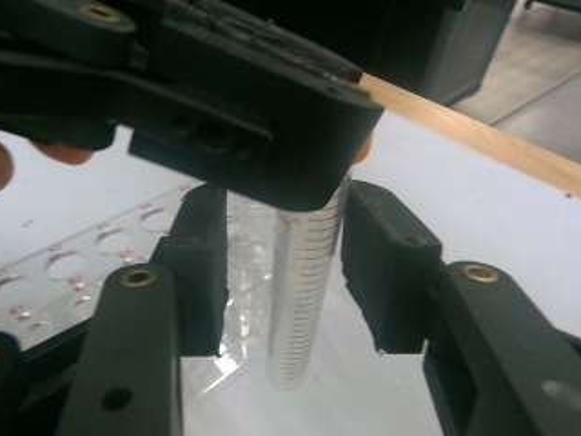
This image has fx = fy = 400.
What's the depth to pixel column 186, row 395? Around 201 mm.
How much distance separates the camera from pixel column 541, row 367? Around 64 mm.
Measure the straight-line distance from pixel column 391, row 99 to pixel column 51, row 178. Around 402 mm.
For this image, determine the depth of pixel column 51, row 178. Around 315 mm.
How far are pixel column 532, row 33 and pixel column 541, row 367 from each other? Around 3546 mm.
